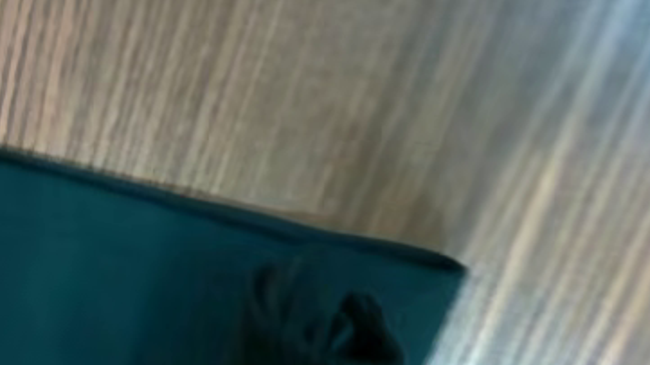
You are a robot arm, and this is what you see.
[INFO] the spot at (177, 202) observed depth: 15.3 cm
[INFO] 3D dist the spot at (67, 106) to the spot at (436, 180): 9.7 cm
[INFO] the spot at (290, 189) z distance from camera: 15.2 cm
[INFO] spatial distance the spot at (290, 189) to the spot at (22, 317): 8.4 cm
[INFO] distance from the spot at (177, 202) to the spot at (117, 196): 1.6 cm
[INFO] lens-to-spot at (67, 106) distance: 15.3 cm
